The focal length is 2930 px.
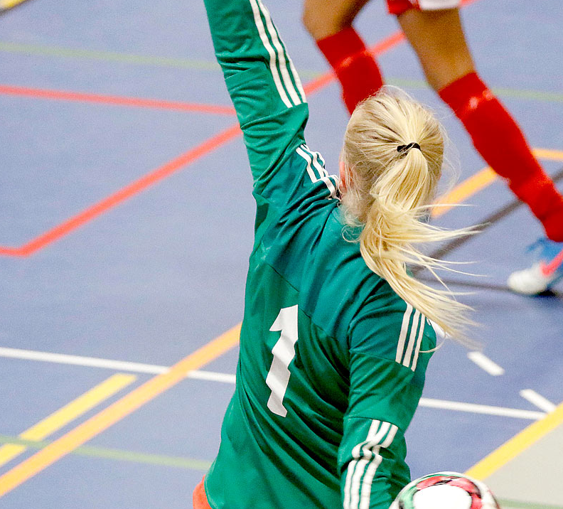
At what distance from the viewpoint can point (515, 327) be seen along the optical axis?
444 inches

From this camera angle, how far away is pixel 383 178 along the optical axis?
5.29 meters

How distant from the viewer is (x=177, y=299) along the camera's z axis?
11660mm

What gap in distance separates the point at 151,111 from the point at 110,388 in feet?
15.2

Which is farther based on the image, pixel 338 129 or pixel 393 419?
pixel 338 129

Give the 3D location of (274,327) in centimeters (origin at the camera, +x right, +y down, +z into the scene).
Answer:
(-1, 14, 562)

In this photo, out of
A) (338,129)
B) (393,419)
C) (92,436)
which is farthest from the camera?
(338,129)

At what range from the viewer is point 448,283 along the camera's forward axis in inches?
470

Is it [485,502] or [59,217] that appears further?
[59,217]

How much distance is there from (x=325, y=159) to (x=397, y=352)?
27.9 feet

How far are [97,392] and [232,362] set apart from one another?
641 millimetres

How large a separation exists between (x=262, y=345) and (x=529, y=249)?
19.8 ft

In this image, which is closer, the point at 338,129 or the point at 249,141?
the point at 249,141

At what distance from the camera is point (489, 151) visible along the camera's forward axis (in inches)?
437

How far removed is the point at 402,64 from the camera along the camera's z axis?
15993 millimetres

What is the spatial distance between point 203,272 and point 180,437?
2.28 m

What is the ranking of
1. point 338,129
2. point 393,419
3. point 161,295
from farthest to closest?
1. point 338,129
2. point 161,295
3. point 393,419

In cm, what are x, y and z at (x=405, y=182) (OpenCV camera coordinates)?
(22, -13, 529)

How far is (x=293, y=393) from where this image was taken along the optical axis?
555cm

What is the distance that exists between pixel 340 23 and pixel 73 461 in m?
2.65

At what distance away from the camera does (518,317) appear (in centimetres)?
1144

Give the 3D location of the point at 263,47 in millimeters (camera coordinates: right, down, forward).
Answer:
(-37, -418, 5922)

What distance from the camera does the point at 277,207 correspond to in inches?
224
